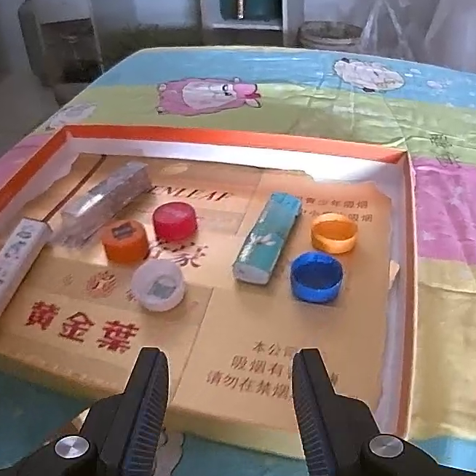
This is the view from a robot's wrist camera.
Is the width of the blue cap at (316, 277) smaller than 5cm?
yes
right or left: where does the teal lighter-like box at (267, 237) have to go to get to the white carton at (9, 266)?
left
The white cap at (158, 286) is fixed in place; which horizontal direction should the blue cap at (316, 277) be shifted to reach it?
left
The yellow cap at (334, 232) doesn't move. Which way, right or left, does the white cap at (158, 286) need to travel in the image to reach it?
right
